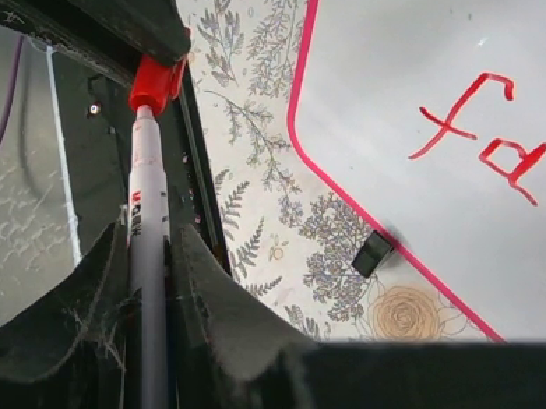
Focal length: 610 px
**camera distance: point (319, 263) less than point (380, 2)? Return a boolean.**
false

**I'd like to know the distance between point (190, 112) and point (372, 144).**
approx. 18.2 cm

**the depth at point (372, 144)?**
approx. 34.0 cm

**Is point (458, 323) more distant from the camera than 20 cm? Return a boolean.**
true

